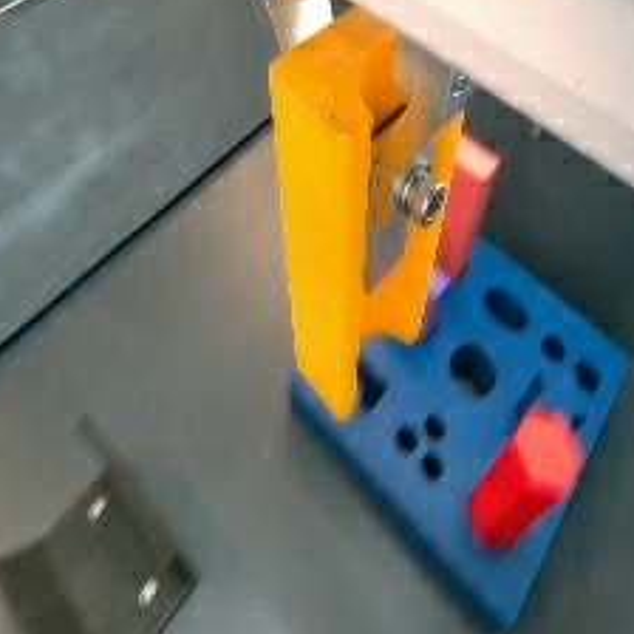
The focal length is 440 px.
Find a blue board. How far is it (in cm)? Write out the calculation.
Location: (434, 414)
Endpoints: (389, 512), (595, 331)
Size in the image = sqrt((595 - 389)^2 + (512 - 331)^2) = 274 px
Actual size ≈ 24.2 cm
Depth = focal length * actual size / size in the image = 440 * 24.2 / 274 = 38.9 cm
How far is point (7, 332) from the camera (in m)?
0.458
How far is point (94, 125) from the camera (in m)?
0.502
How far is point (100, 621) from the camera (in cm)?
35.2
